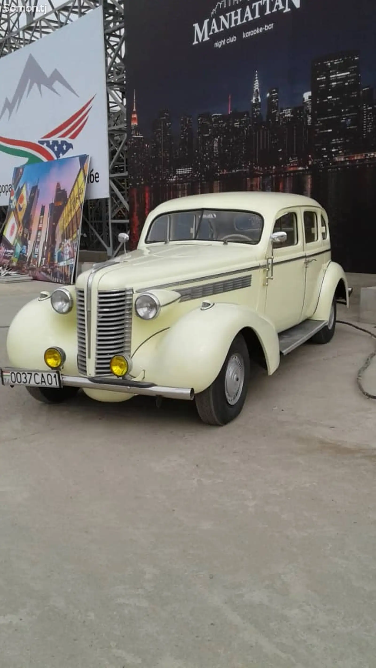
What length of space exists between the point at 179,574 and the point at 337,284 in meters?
4.99

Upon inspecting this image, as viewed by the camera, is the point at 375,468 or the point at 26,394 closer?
the point at 375,468

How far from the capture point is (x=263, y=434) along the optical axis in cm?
404

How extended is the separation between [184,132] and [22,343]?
10226 mm

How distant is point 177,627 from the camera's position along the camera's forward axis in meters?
2.16

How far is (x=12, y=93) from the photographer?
56.1ft

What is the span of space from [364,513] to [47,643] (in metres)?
1.63

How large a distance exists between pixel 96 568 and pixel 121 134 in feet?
48.1

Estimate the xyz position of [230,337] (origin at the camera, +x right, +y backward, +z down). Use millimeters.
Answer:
(287, -4012, 20)

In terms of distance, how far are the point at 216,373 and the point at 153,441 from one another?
0.62 meters

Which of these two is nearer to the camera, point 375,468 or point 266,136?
point 375,468

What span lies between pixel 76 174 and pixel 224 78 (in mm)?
4062

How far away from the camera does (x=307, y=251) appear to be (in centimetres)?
604

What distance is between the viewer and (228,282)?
4668mm

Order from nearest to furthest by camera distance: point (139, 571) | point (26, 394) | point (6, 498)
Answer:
point (139, 571)
point (6, 498)
point (26, 394)

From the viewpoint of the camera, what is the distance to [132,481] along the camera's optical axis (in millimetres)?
3365

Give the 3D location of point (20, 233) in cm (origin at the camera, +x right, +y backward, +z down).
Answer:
(-424, -1512, -254)

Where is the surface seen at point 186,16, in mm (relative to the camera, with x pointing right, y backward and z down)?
(-38, -12992, -6907)

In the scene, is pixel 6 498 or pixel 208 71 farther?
pixel 208 71

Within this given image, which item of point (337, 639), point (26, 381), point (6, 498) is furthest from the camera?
point (26, 381)

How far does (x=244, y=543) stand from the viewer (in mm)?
2719

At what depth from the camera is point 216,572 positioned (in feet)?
8.18

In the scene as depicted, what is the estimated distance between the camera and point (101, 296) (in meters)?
4.06
